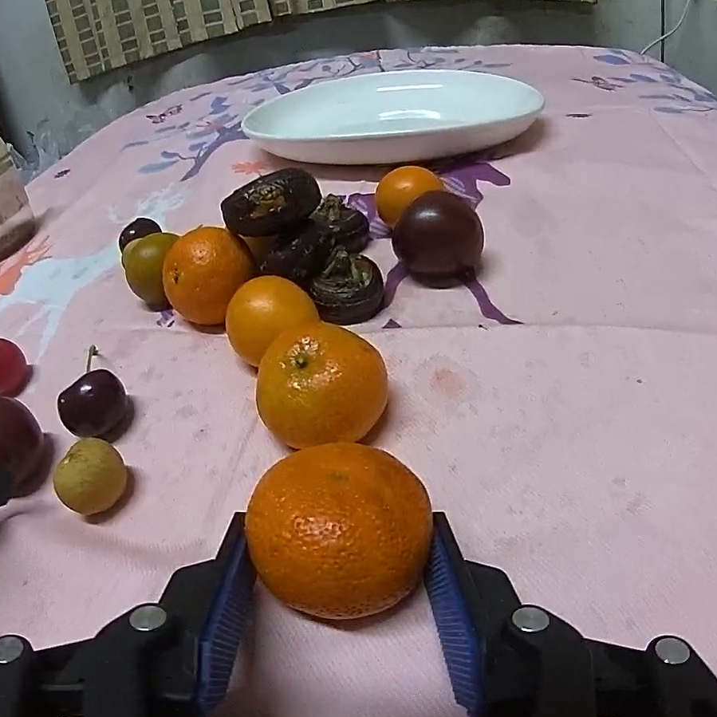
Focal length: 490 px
The range from the camera to the small round yellow-green fruit at (92, 476) is 14.7 cm.
To fit around the large orange mandarin at (340, 515), the fingers should spread 4.1 cm.
Looking through the camera, the white oval dish is about 40.9 cm away.
Measured point to point, the small round yellow-green fruit at (92, 476) and the large orange mandarin at (340, 515) are 9.7 cm apart.
